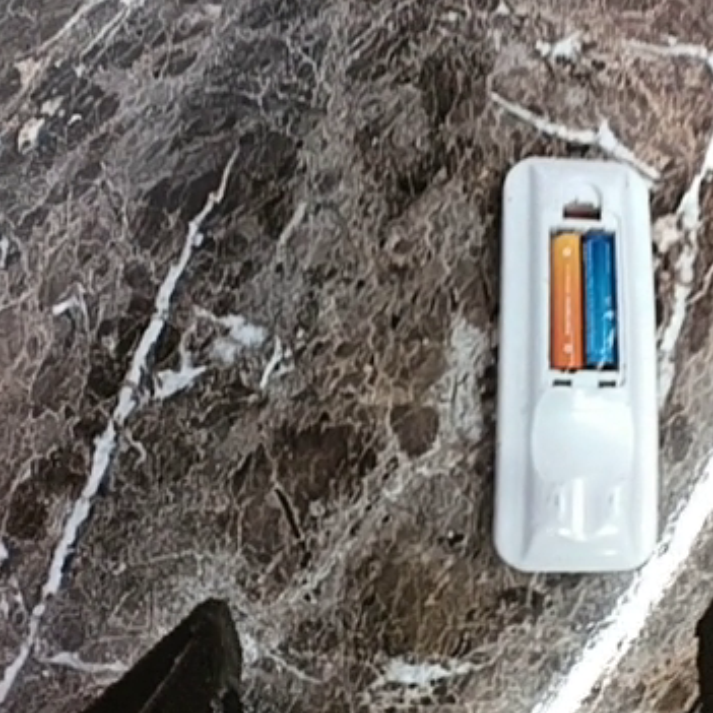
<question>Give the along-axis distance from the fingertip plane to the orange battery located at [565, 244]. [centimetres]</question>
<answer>13.8 centimetres</answer>
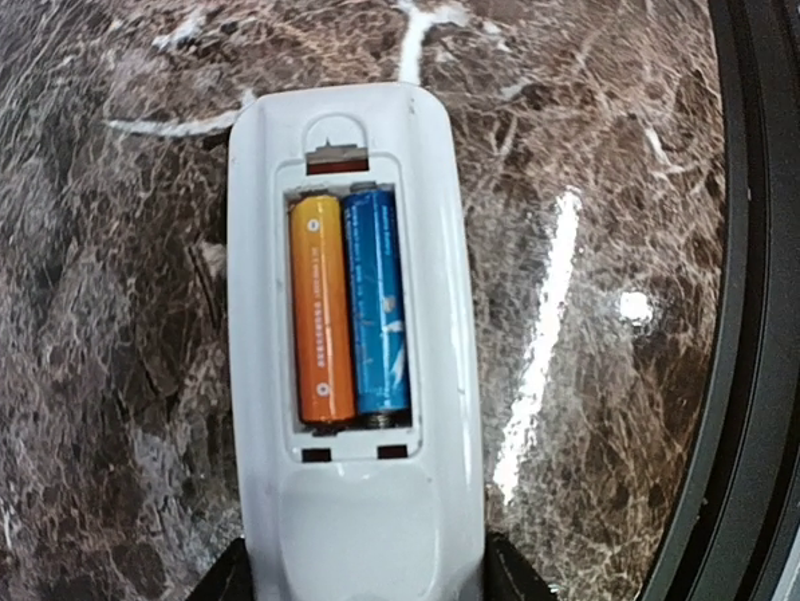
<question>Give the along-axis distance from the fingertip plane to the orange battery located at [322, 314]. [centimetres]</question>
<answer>1.4 centimetres</answer>
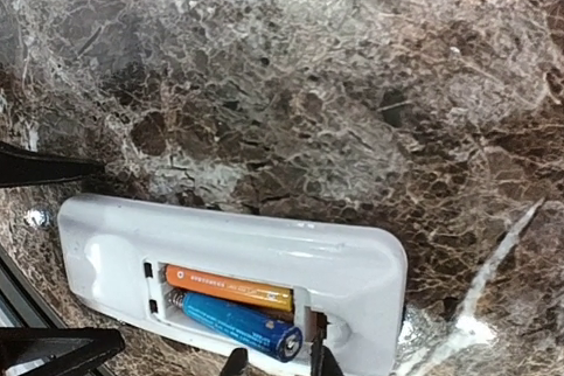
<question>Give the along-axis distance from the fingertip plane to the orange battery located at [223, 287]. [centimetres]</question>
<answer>2.2 centimetres</answer>
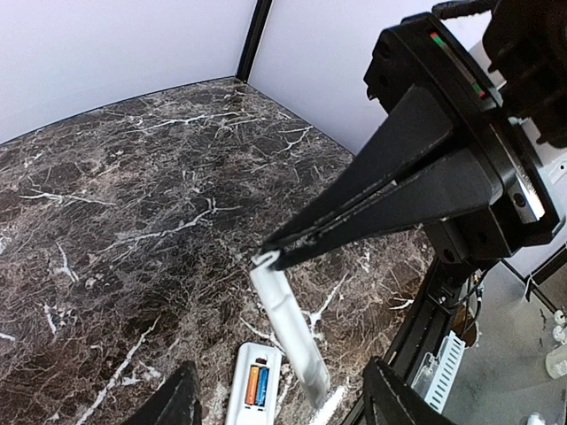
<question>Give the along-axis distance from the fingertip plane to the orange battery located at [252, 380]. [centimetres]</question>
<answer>13.0 centimetres</answer>
